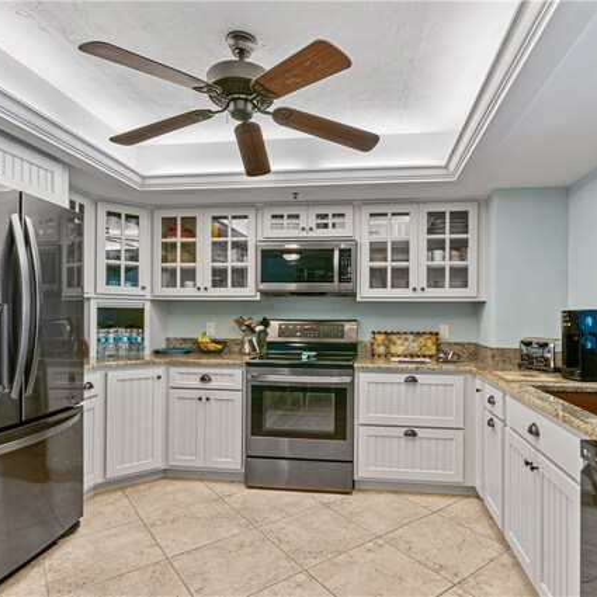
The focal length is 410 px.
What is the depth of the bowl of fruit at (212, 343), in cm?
349.7
